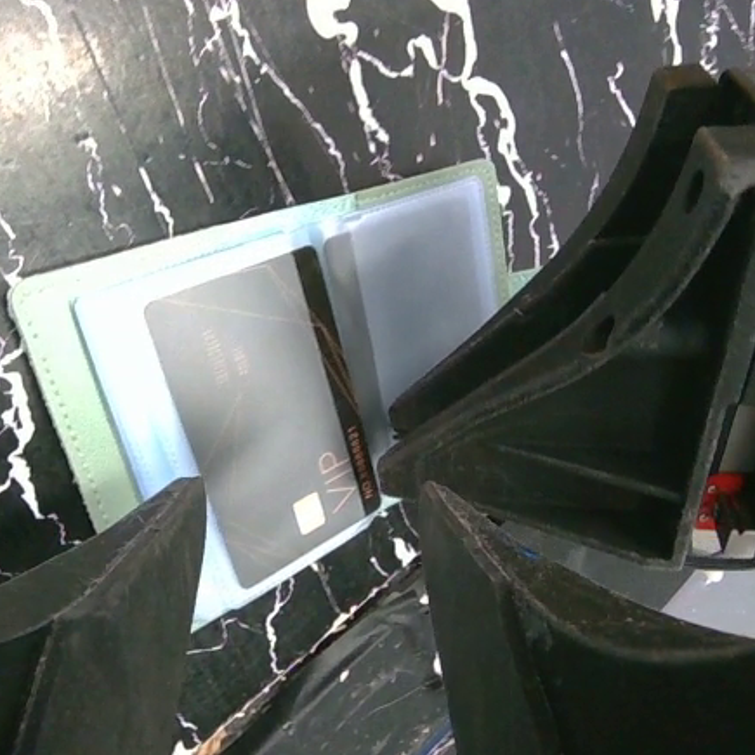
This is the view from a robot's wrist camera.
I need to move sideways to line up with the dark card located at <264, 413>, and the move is 1.3 centimetres to the left.
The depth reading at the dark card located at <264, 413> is 18.9 centimetres.
